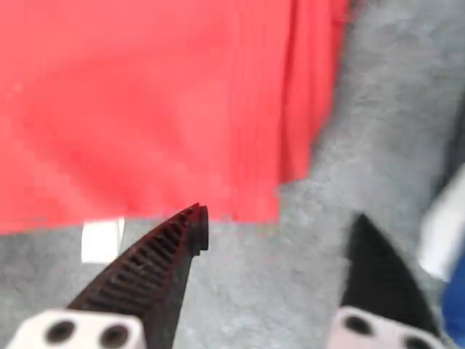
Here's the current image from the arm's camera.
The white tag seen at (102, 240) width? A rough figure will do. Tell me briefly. Something like 2 centimeters.
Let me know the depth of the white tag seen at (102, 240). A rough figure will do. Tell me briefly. The depth is 18 centimeters.
